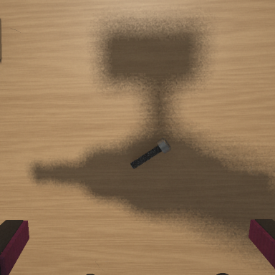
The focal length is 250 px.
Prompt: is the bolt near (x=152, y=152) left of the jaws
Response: No.

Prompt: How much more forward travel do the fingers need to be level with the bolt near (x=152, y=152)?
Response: It's 0.052 m.

